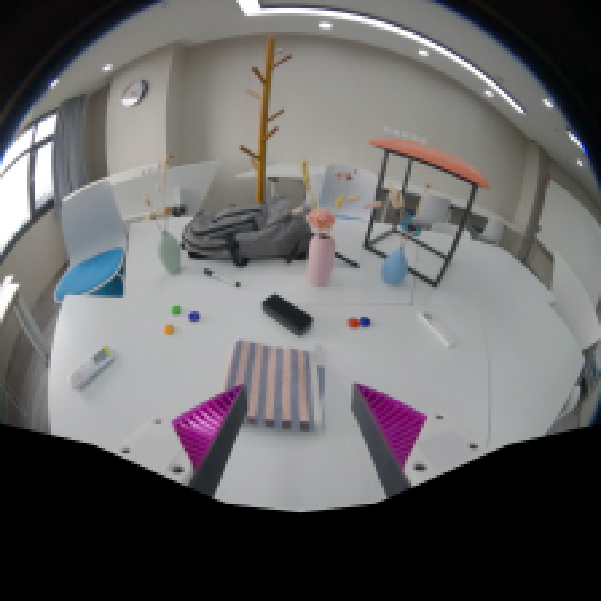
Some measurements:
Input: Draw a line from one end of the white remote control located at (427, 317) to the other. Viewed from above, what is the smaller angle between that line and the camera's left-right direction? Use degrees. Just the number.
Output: 63
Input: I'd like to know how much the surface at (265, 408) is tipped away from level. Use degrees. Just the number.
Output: 8
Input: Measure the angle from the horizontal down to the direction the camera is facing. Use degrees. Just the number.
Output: 41
